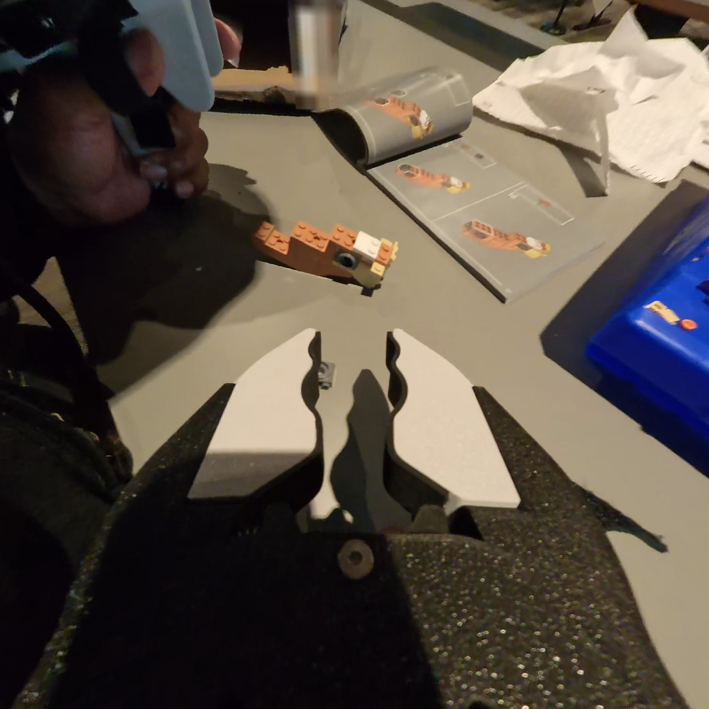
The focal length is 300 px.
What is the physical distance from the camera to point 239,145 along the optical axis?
0.983 ft

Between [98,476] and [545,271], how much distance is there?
30.3 centimetres

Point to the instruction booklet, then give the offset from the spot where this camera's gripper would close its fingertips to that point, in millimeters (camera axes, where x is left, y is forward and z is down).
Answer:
[479, 222], offset (-107, 110, -103)

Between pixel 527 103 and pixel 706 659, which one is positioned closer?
pixel 706 659

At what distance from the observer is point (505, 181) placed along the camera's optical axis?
0.283 meters

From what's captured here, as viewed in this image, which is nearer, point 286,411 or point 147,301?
point 286,411

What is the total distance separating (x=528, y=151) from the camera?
1.042ft

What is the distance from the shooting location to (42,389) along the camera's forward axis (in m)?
0.139

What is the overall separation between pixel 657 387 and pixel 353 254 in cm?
18.8

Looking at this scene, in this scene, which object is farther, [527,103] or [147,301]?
[527,103]

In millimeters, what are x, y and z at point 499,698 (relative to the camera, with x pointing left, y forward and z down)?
(-18, 37, 43)

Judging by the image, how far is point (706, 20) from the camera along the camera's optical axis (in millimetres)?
962

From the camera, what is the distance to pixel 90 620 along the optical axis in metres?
0.045

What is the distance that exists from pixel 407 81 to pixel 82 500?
1.312 ft

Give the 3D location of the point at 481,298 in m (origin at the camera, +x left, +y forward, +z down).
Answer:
(-0.093, 0.219, -0.041)

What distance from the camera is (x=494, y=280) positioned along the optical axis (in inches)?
8.70

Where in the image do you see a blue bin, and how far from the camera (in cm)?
(660,334), 14.5 cm

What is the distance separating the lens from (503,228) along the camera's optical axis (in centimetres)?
25.1

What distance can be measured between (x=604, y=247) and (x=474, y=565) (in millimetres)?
304
